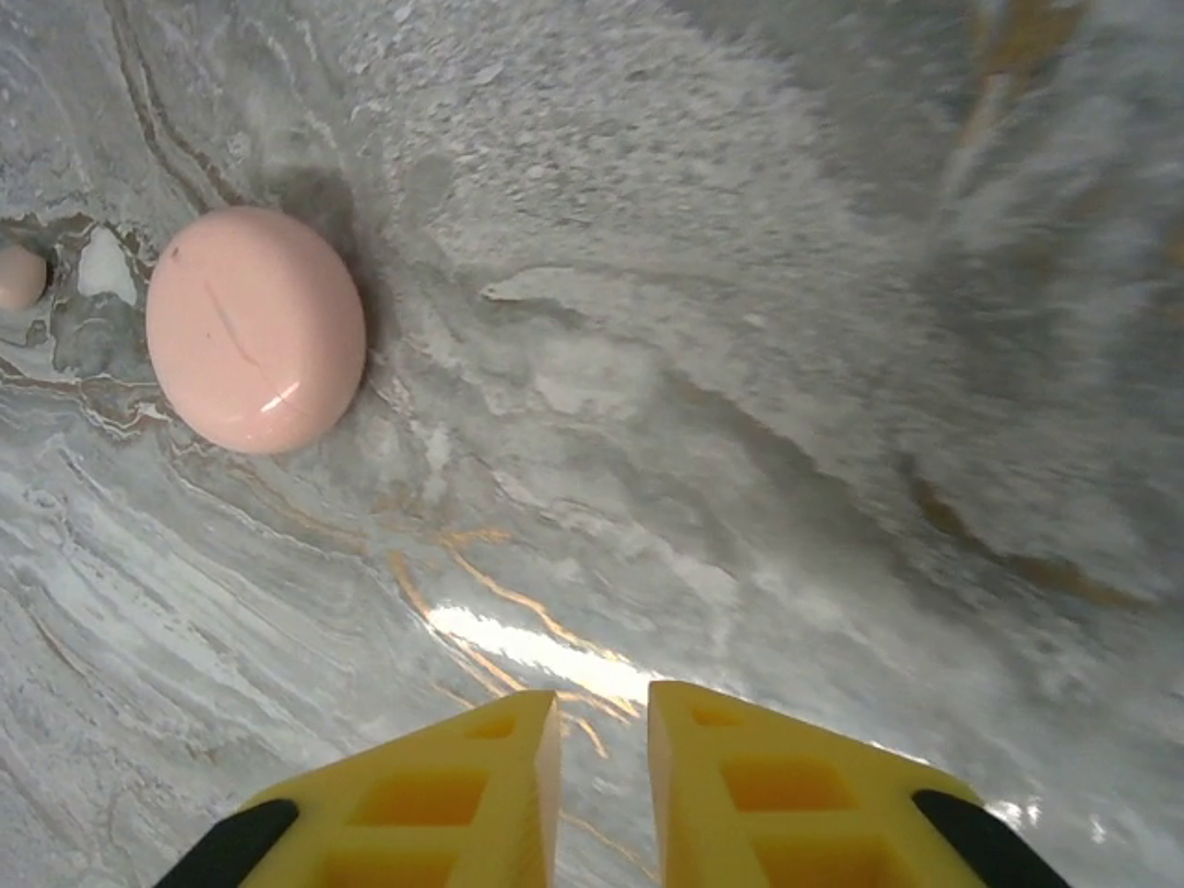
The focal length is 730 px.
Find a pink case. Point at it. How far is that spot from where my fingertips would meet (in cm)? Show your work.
Where the fingertips would meet: at (602, 718), depth ≈ 9.3 cm
Pink case: at (254, 328), depth ≈ 13.5 cm
Forward = object depth − fingertip depth = 13.5 − 9.3 = 4.2 cm
Right of the fingertips ≈ -6.5 cm
Down from the fingertips ≈ -5.7 cm
Total distance = √(forward² + right² + down²) = √(4.2² + (-6.5)² + (-5.7)²) = 9.6 cm
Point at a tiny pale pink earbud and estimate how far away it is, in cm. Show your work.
Location: (19, 272)
Edge pixels: (25, 248), (25, 309)
Apparent size = 309 − 248 = 61 px
True size ≈ 1.5 cm
Distance = focal length × true size ÷ apparent size = 730 × 1.5 ÷ 61 = 18.0 cm
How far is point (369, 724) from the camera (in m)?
0.166
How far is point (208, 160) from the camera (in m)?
0.161
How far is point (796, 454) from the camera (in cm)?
12.1
